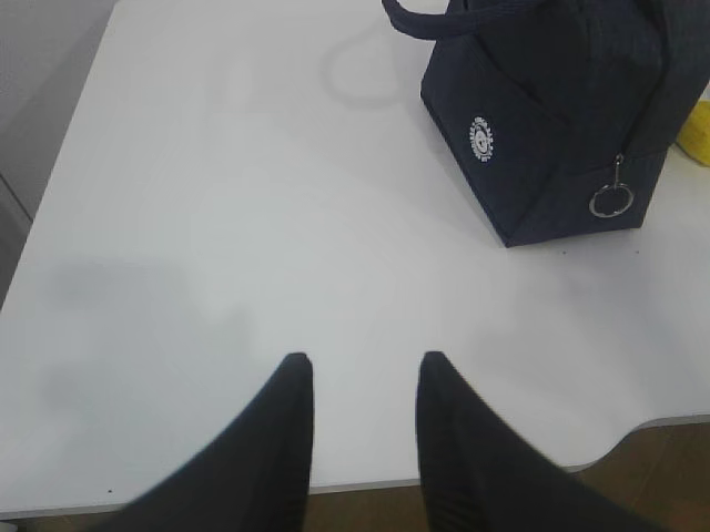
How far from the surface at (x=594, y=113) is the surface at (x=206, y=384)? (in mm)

237 mm

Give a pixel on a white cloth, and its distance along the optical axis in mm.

I don't see any white cloth in this image.

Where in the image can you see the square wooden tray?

I don't see any square wooden tray in this image.

